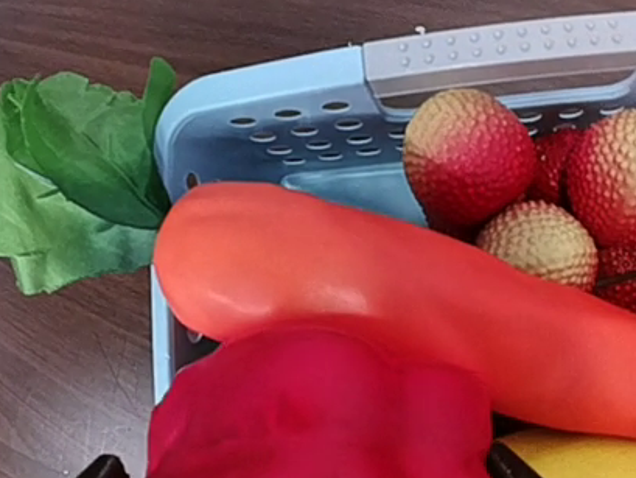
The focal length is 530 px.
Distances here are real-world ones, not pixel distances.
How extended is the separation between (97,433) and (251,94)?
0.665ft

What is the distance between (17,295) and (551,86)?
285mm

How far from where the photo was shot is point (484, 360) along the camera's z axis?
106 mm

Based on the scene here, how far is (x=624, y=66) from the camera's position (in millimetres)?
120

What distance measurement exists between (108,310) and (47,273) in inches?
4.48

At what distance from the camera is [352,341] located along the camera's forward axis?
0.270 feet

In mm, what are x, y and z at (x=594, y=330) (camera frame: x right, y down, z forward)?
(60, 21, 102)

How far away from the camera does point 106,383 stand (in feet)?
0.81

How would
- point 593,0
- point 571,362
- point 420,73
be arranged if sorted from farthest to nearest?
1. point 593,0
2. point 420,73
3. point 571,362

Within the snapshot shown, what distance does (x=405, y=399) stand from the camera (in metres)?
0.08

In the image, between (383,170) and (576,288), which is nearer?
(576,288)

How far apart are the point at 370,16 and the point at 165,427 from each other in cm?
19.5

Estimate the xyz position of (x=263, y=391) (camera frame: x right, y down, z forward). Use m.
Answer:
(-0.008, 0.023, 0.076)

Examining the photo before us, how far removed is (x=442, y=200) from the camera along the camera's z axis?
0.14 metres

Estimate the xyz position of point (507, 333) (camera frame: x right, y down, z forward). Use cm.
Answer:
(4.0, 2.0, 10.5)

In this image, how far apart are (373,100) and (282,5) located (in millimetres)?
118

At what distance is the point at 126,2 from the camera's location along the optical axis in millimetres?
262

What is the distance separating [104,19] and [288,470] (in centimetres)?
27.9

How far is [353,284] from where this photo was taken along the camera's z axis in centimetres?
11.2

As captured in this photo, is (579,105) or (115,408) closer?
(579,105)

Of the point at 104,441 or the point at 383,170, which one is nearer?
the point at 383,170

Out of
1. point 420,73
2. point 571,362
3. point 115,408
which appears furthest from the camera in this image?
point 115,408

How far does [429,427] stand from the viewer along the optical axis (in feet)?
0.25
